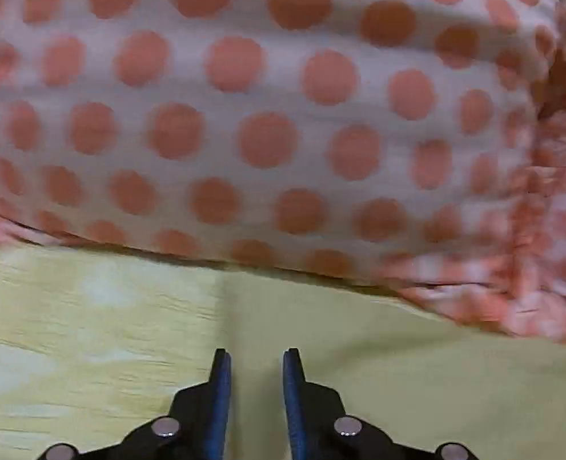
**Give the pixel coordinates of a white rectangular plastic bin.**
I can't spot any white rectangular plastic bin.

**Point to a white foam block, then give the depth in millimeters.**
This photo doesn't show any white foam block.

**What distance separates the yellow patterned bedspread located at (44, 359) from the camera?**
140 mm

**How far is the point at (465, 23) from me, looking through this camera?**
154 mm

